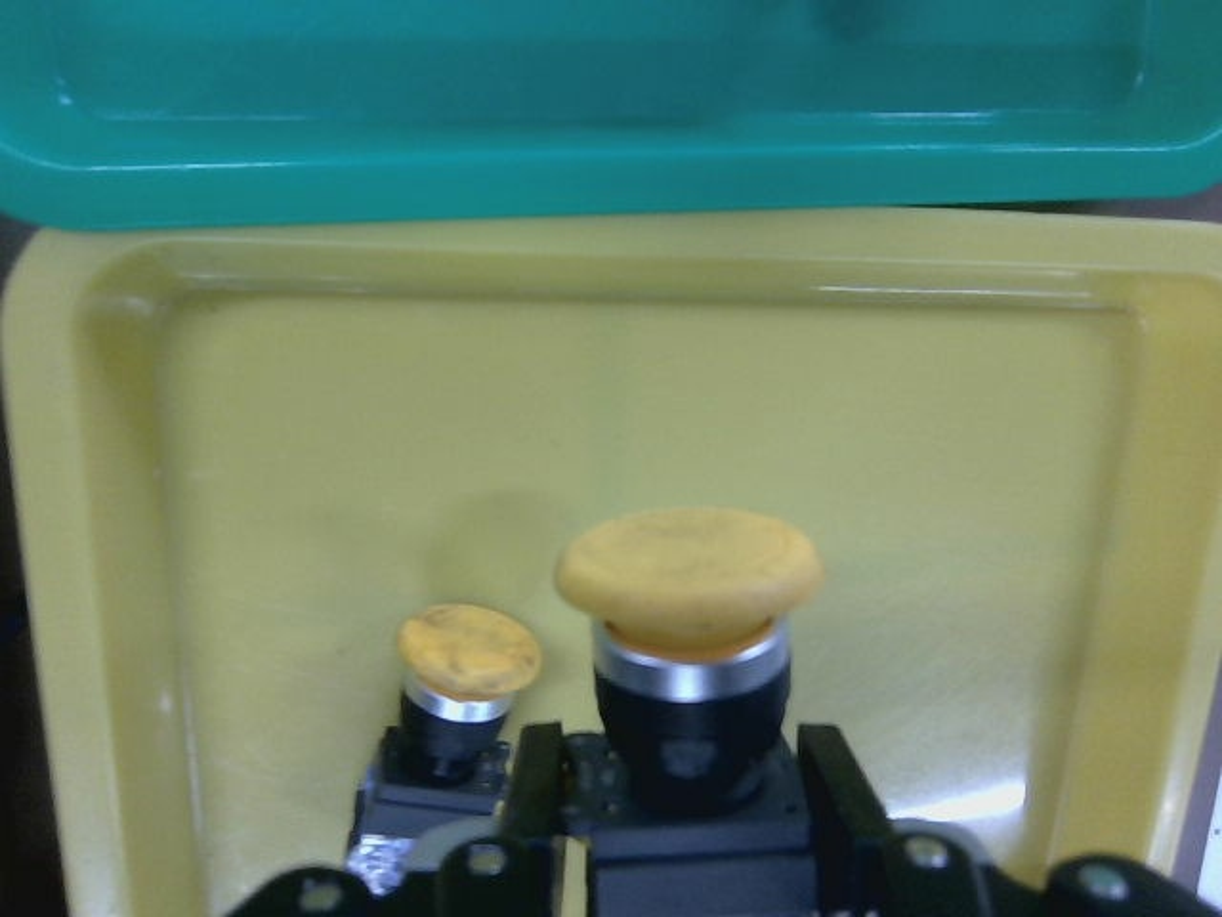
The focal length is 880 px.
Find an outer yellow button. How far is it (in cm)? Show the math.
Pixel: (690, 581)
Endpoints: (556, 579), (821, 579)
Span in pixels = 821 - 556 = 265 px
Physical span ≈ 4.3 cm
Depth = focal length · physical span / span in pixels = 880 · 4.3 / 265 = 14.3 cm
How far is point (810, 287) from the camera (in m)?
0.242
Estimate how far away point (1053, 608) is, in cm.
29.2
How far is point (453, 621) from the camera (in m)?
0.241
